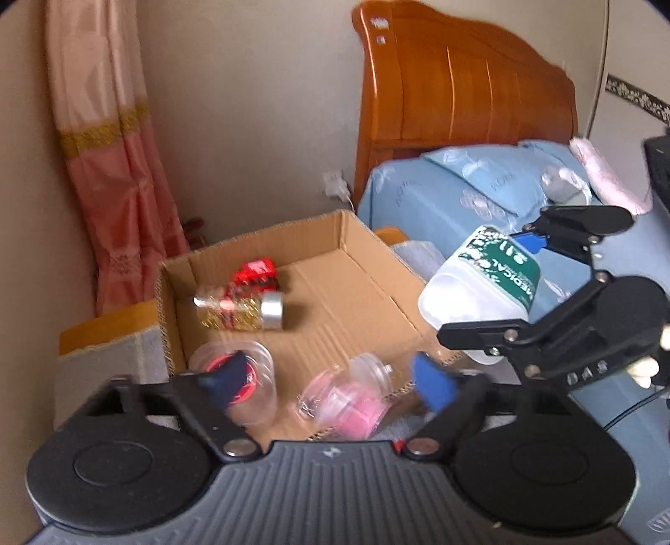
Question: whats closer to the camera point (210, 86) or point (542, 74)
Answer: point (210, 86)

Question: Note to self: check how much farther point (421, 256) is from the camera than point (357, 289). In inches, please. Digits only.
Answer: 3

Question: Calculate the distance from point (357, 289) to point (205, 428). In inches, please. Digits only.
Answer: 13

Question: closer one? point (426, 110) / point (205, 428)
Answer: point (205, 428)

